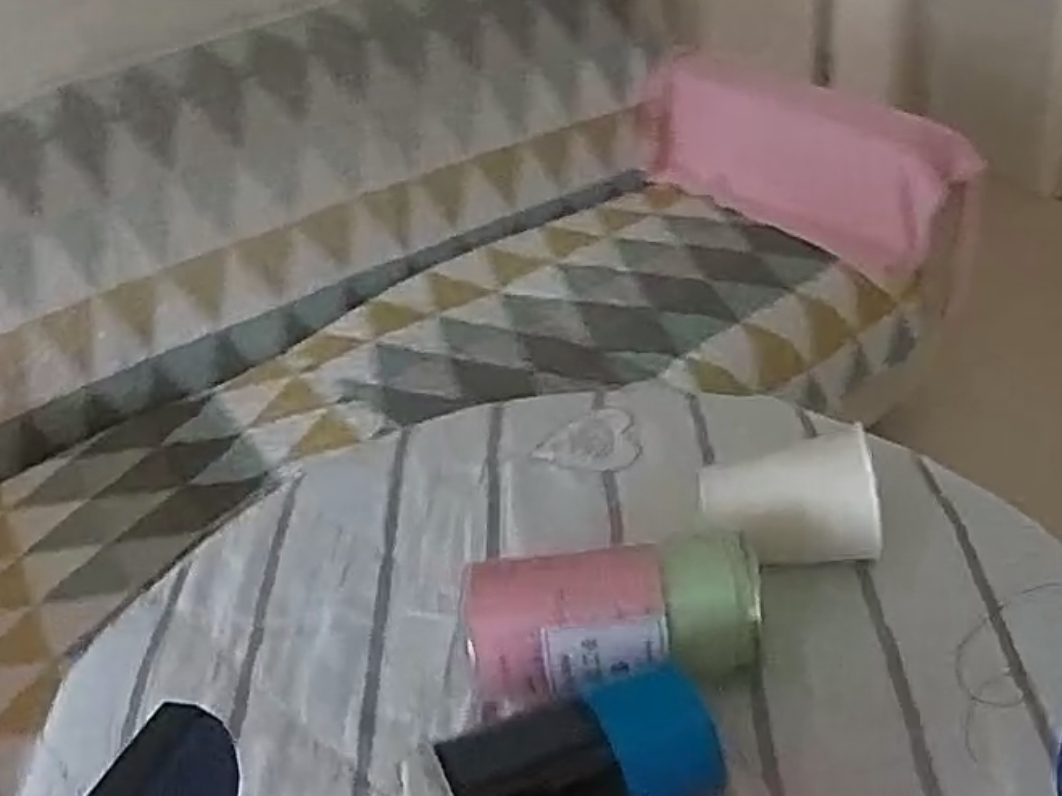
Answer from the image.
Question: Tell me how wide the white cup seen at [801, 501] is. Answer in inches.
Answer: 2.3 inches

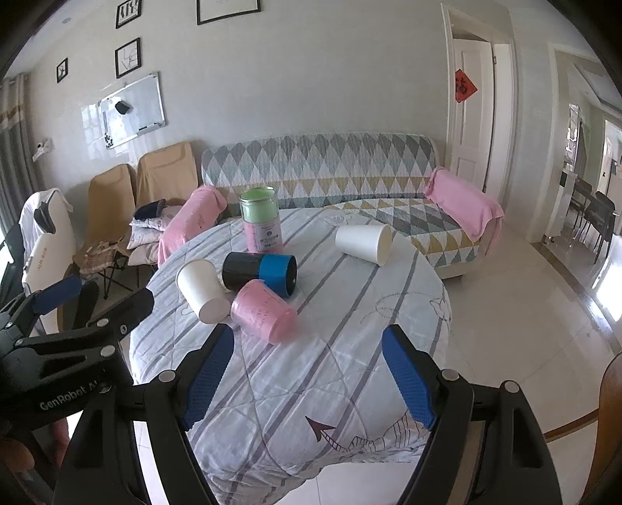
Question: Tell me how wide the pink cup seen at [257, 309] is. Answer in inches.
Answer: 3.2 inches

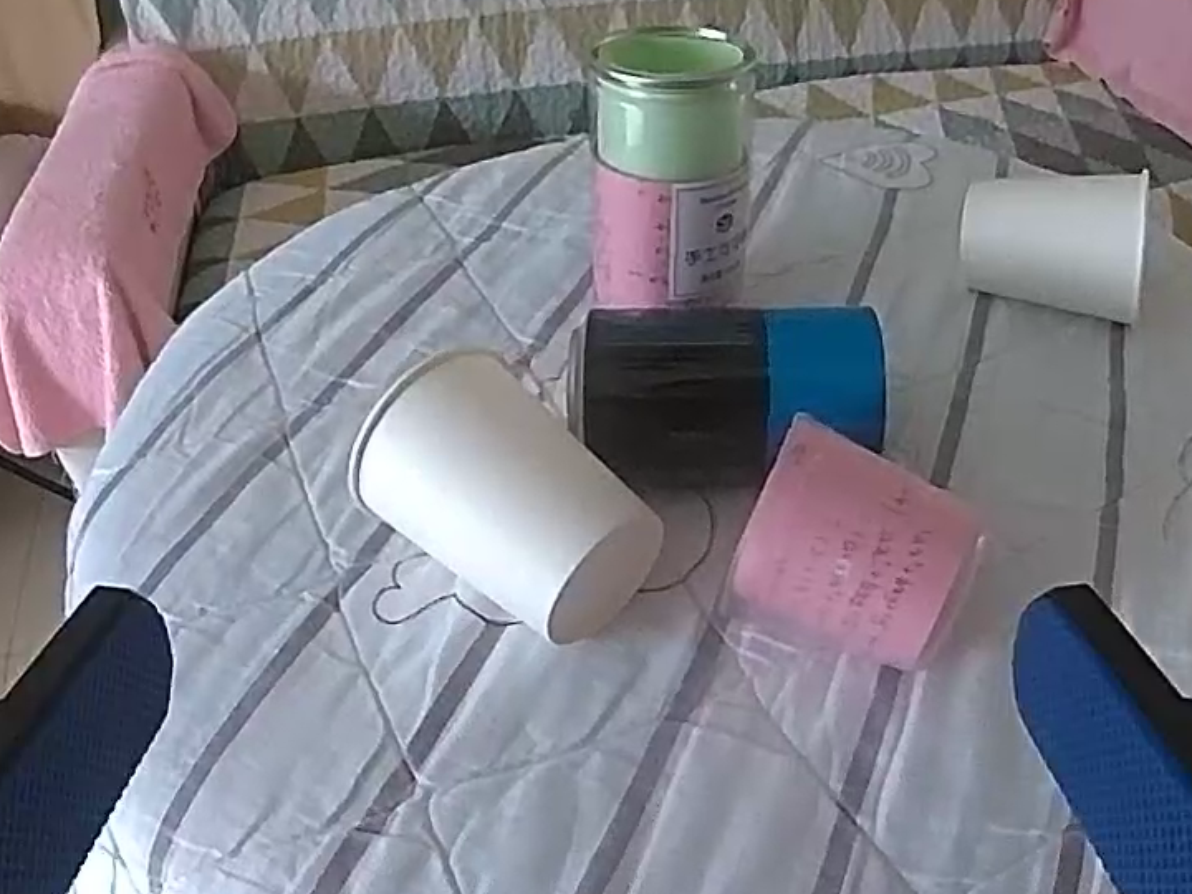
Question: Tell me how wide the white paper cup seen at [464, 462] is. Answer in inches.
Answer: 2.3 inches

